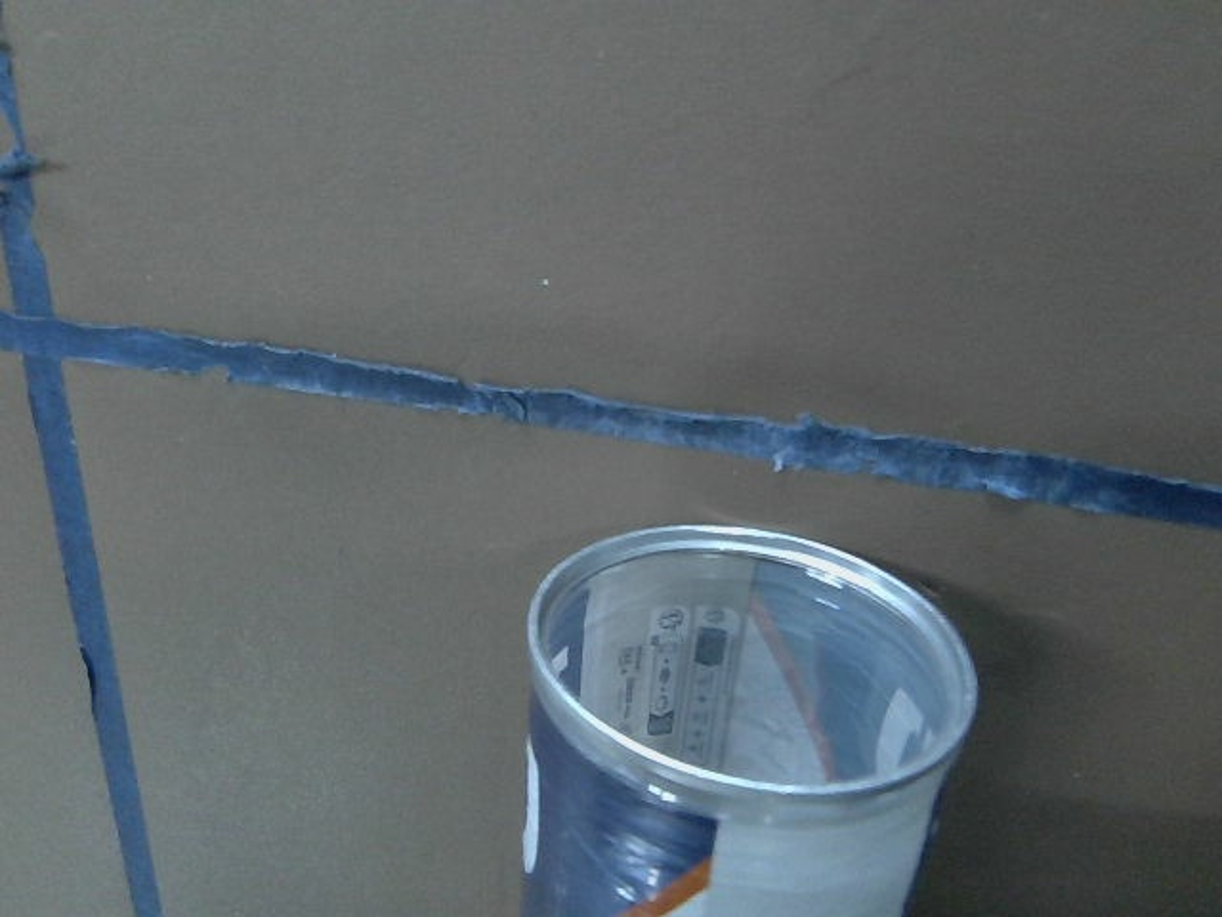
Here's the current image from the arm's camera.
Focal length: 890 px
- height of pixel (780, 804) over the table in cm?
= 6.9
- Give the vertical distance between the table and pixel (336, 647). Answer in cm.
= 0.0
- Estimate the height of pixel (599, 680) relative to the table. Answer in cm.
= 1.9
